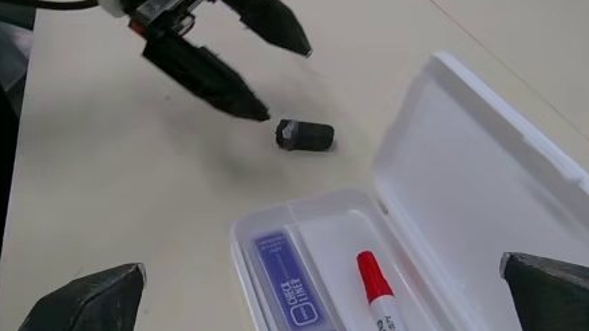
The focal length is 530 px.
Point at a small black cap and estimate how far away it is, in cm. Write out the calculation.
Location: (295, 136)
Edge pixels: (276, 133), (332, 137)
Apparent span = sqrt((332 - 276)^2 + (137 - 133)^2) = 56 px
Actual span: about 3.8 cm
Distance = focal length * actual span / apparent span = 530 * 3.8 / 56 = 36.0 cm
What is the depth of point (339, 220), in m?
0.314
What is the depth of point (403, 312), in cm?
26.7
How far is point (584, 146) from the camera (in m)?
0.359
